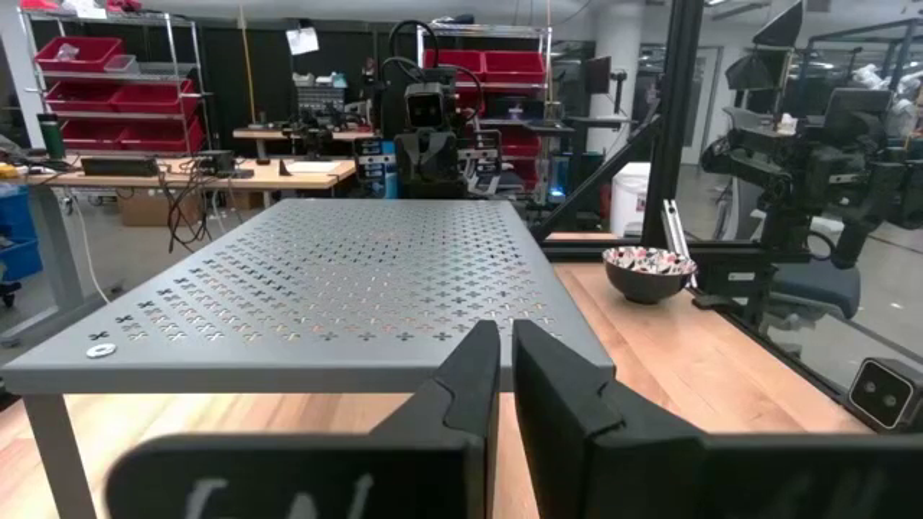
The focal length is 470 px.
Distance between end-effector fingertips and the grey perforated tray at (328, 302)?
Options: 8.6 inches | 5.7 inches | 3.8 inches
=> 5.7 inches
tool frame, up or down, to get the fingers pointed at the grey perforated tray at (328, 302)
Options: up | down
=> down
